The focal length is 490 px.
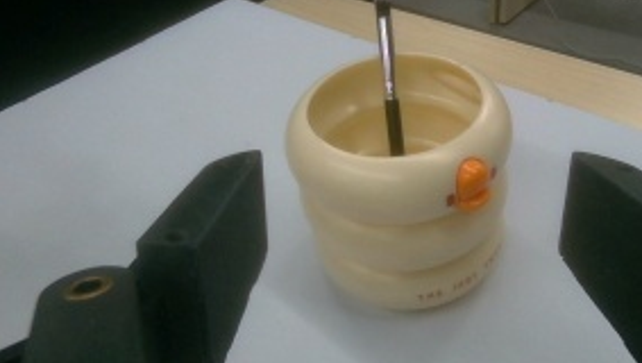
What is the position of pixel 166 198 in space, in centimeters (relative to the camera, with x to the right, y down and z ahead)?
(-10.4, 1.1, 35.0)

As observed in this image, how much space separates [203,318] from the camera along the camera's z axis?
0.07 metres

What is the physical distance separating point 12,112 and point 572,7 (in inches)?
72.99

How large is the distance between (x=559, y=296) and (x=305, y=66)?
0.29 m

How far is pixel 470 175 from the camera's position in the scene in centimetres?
18.8

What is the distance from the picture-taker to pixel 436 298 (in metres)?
0.24

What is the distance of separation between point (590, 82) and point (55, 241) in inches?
16.49

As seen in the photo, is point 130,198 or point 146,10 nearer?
point 130,198

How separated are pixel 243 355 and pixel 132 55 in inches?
14.53

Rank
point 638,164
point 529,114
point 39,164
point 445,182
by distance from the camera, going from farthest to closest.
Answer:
point 39,164 > point 529,114 > point 638,164 > point 445,182

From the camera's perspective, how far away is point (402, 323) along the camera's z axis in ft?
0.82

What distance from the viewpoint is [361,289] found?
24.7 cm

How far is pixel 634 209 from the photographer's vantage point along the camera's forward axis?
75 mm

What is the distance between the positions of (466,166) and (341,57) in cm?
27.9

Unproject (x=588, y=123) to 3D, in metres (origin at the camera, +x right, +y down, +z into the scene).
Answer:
(0.187, -0.040, 0.326)

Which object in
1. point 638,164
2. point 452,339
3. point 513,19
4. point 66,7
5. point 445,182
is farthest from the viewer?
point 513,19

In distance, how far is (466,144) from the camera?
0.629ft

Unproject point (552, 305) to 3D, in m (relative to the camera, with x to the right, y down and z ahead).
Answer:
(0.116, 0.062, 0.240)

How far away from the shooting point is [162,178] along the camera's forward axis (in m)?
0.37

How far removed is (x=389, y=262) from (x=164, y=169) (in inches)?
8.45

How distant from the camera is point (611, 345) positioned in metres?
0.22

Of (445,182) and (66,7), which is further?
(66,7)

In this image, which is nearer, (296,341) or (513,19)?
(296,341)
